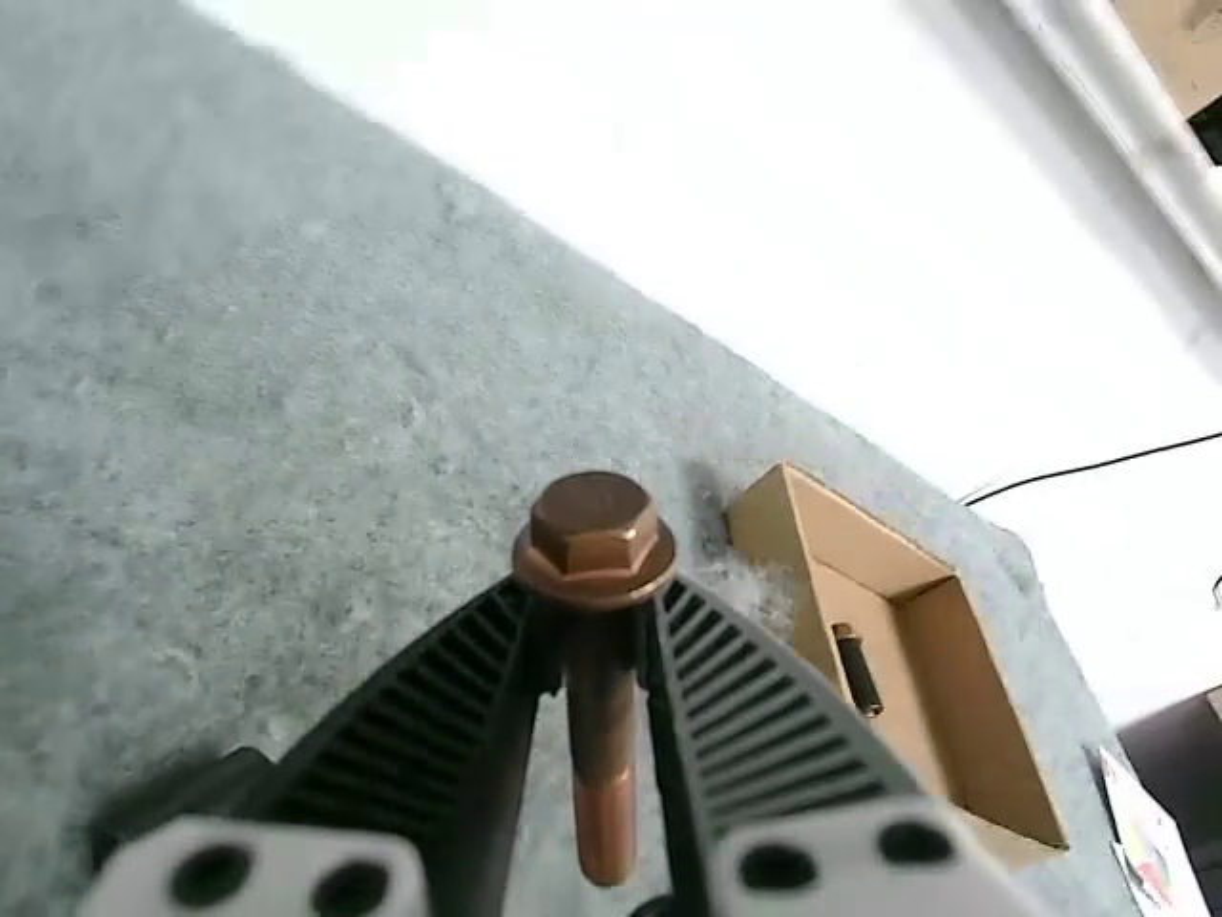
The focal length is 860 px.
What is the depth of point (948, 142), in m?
0.497
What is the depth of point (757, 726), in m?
0.092
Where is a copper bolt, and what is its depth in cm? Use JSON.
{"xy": [596, 549], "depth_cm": 11.1}
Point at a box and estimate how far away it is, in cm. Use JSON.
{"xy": [948, 717], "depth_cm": 45.3}
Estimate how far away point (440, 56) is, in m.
0.420
